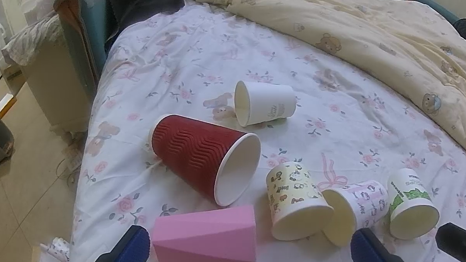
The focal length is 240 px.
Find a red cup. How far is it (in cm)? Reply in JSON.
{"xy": [216, 159], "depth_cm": 22.8}
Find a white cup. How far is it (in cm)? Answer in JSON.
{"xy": [259, 101], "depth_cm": 32.5}
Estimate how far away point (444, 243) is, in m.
0.11
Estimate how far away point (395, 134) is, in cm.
38.5
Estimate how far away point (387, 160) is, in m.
0.35
